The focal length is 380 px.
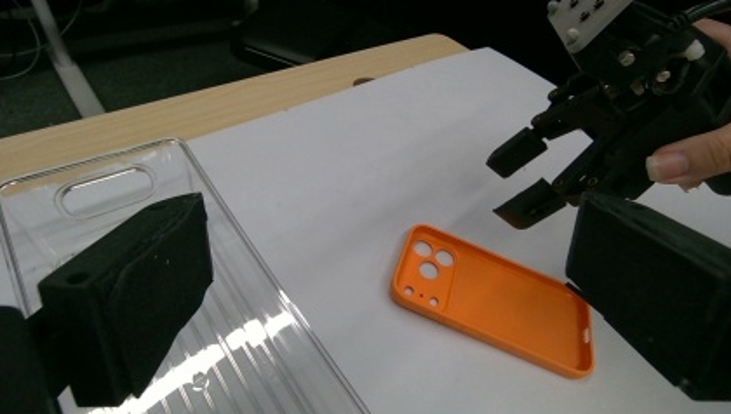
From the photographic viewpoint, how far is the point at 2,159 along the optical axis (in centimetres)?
31.7

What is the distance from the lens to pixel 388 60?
1.849 ft

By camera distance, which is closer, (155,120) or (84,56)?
(155,120)

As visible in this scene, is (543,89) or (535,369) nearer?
(535,369)

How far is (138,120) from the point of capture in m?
0.379

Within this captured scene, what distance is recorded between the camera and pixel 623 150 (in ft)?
0.650

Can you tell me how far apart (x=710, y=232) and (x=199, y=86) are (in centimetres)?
151.6

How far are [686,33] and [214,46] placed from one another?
1771 millimetres

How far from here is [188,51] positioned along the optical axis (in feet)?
5.135

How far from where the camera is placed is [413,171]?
37.8 cm

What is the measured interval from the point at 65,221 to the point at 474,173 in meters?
0.352

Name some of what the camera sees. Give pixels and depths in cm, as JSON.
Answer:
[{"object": "tray", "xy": [248, 289], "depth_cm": 26.2}]

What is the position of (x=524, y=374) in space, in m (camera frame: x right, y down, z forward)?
(0.110, 0.116, 0.260)

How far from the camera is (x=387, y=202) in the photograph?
13.48 inches

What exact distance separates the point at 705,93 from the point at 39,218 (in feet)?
1.320

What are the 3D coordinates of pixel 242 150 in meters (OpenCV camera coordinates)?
(-0.114, -0.053, 0.352)

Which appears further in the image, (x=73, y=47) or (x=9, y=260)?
(x=73, y=47)

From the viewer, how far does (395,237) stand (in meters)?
0.318
